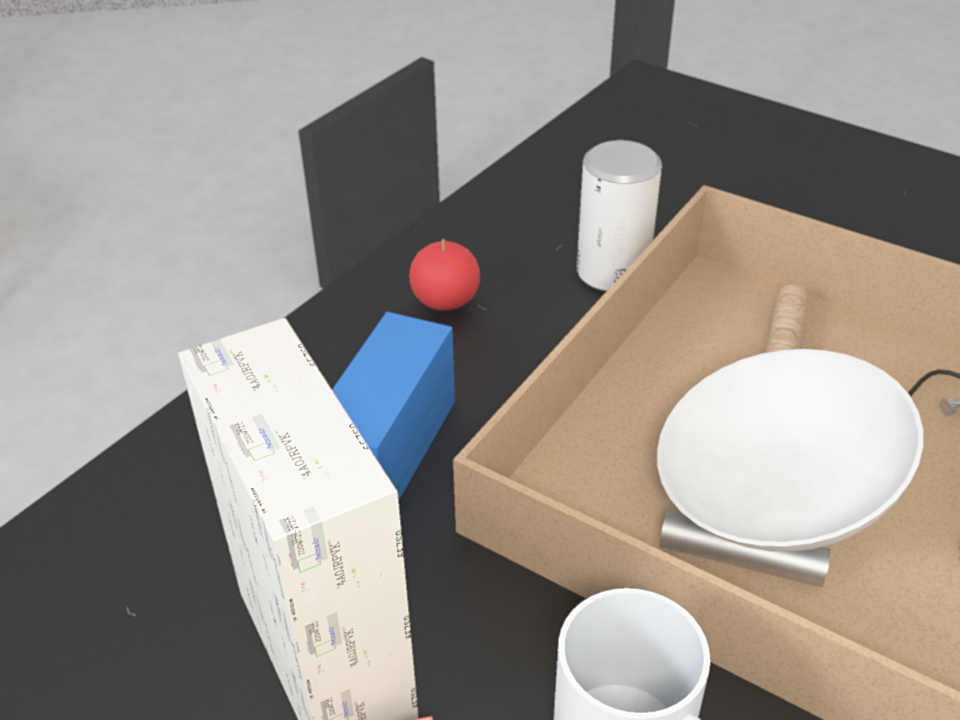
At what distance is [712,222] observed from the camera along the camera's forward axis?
3.216 ft

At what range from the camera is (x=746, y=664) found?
0.669 meters

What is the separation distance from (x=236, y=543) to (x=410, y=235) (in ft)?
1.539

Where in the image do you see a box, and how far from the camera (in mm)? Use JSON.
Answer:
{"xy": [306, 525], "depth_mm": 495}

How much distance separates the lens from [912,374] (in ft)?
2.902

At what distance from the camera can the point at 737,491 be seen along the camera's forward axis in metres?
0.754

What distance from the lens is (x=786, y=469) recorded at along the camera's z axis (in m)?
0.754

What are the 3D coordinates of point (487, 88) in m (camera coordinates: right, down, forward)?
(0.022, -0.806, 3.203)

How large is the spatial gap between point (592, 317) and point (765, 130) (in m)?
0.478

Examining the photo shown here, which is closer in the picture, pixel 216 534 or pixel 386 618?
pixel 386 618

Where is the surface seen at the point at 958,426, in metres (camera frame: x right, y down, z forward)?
(0.372, 0.052, 0.839)

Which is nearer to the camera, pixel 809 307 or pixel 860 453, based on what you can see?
pixel 860 453

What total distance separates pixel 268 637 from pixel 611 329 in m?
0.378

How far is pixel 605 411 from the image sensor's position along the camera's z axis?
85.6 centimetres

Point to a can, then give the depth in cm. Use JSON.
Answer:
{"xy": [616, 210], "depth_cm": 91.3}

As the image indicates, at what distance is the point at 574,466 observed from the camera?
2.664 ft

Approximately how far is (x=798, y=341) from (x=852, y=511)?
21.4 centimetres

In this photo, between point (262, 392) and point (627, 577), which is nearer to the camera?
point (262, 392)

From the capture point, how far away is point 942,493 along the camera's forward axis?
788mm
